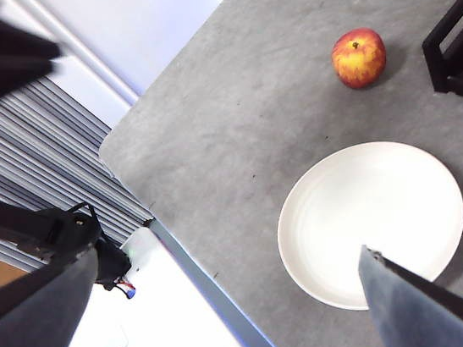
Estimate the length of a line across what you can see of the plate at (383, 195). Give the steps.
Real size ≈ 20.0 cm
Opposite edges: (283, 260), (457, 184)
Apparent size = √((457 - 283)² + (260 - 184)²) = 190 px
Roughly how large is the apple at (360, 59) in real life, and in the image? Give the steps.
Real size ≈ 7.5 cm
Opposite edges: (347, 33), (372, 82)
Apparent size = √((372 - 347)² + (82 - 33)²) = 55 px
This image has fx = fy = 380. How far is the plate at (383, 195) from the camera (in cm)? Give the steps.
Depth = focal length × real size / apparent size = 380 × 20.0 / 190 = 40.0 cm
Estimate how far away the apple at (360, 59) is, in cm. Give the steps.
Depth = focal length × real size / apparent size = 380 × 7.5 / 55 = 51.8 cm
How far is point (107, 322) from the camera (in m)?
0.587
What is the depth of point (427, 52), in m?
0.435
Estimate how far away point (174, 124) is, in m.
0.780
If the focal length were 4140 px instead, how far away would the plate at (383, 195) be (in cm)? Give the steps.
Depth = focal length × real size / apparent size = 4140 × 20.0 / 190 = 435.8 cm
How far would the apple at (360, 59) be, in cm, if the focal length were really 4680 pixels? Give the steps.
Depth = focal length × real size / apparent size = 4680 × 7.5 / 55 = 638.2 cm
